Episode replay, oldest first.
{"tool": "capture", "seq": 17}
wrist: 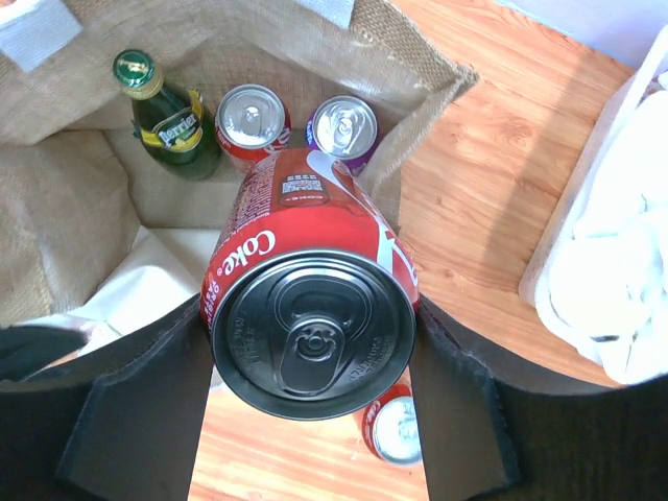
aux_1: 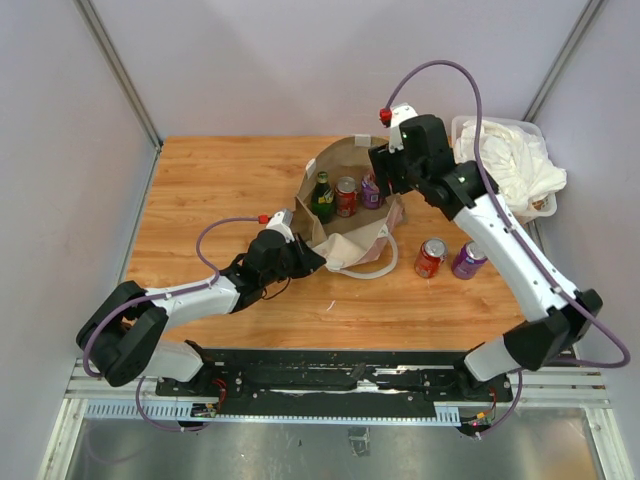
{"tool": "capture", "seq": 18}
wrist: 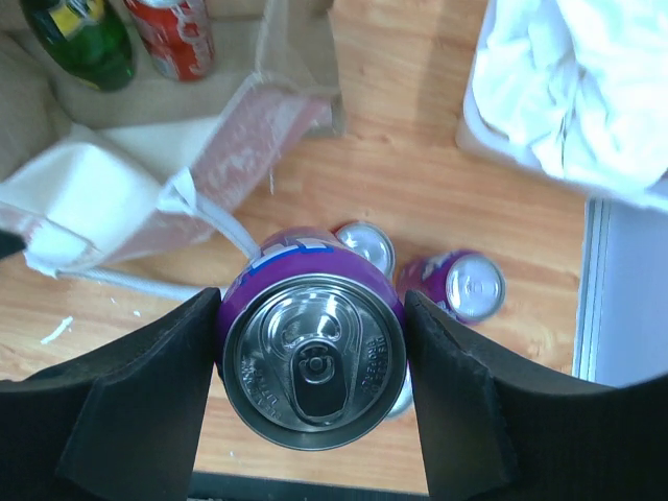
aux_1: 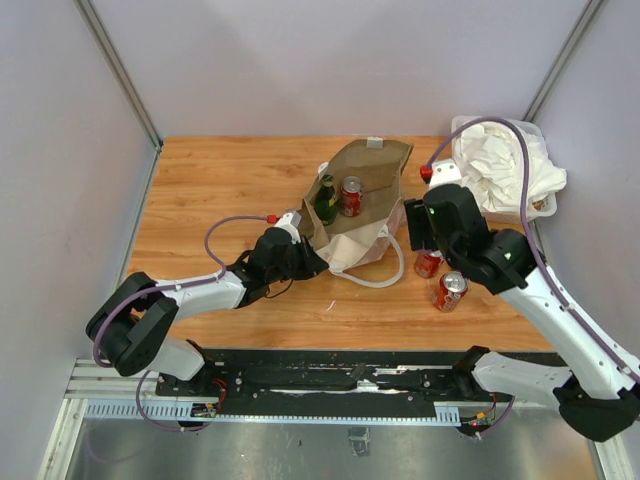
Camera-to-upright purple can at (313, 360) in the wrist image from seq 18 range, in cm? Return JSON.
{"value_cm": 11.8}
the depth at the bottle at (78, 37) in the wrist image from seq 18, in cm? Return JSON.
{"value_cm": 31.7}
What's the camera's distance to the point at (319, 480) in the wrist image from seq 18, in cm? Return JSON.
{"value_cm": 40.3}
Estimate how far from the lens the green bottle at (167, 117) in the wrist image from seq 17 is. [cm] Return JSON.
{"value_cm": 30.3}
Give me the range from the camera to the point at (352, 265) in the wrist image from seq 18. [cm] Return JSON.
{"value_cm": 12.7}
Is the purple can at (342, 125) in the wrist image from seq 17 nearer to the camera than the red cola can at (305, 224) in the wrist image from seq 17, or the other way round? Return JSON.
{"value": "red cola can"}
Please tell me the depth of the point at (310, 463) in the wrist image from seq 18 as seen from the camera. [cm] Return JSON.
{"value_cm": 40.3}
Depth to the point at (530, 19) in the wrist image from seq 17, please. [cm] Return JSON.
{"value_cm": 49.4}
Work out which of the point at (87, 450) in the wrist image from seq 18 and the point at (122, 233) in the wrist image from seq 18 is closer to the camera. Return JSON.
{"value": "point at (87, 450) in the wrist image from seq 18"}
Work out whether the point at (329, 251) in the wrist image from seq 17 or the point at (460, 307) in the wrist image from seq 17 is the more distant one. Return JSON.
{"value": "point at (460, 307) in the wrist image from seq 17"}
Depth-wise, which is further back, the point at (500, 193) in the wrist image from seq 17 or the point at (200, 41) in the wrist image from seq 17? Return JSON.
{"value": "point at (500, 193) in the wrist image from seq 17"}
